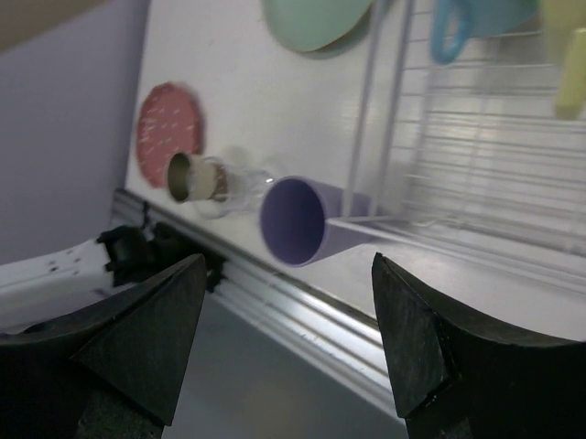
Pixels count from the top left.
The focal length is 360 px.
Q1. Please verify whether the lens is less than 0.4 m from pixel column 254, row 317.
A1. No.

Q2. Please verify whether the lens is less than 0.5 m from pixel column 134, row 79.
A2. No.

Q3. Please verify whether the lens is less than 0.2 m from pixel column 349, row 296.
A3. No.

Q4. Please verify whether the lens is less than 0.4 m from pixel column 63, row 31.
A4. No.

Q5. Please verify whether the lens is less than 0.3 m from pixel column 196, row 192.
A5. No.

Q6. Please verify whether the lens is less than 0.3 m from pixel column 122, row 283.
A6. No.

